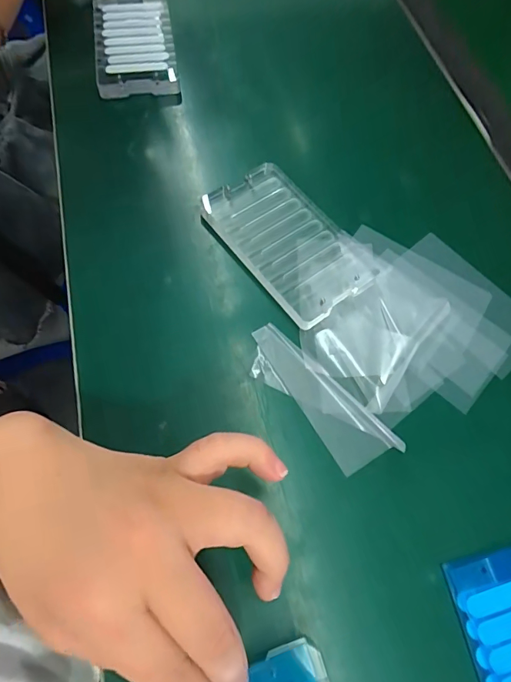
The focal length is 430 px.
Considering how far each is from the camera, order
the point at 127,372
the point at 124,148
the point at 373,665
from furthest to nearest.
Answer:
the point at 124,148 > the point at 127,372 > the point at 373,665

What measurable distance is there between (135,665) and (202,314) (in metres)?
0.19

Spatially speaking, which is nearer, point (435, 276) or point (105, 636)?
point (105, 636)

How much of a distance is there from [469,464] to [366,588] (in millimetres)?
93

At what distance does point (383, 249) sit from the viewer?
1.014 ft

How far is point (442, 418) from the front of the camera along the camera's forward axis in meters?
0.26

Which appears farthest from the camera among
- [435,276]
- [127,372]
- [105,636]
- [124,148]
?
[124,148]

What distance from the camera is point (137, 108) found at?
35.7 cm

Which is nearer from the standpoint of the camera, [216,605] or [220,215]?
[216,605]

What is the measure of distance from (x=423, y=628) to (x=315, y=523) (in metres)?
0.07

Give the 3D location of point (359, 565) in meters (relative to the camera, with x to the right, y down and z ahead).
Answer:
(0.055, 0.118, 0.227)

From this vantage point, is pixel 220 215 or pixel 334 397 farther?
pixel 220 215

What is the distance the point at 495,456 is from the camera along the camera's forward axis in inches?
10.06

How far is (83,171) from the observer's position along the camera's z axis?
34.1 centimetres

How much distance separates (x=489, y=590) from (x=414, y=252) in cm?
21.3

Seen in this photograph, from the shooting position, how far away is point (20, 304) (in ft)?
1.92

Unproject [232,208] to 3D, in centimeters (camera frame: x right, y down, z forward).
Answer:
(-1.6, -9.4, 30.8)

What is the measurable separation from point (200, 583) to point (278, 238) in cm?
21.6

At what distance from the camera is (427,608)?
0.22m

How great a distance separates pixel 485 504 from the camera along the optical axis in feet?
0.80

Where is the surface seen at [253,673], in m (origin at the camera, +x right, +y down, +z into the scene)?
(-0.001, 0.152, 0.196)

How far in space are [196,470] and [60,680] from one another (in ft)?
0.54

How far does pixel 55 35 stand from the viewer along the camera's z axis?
38.9 centimetres
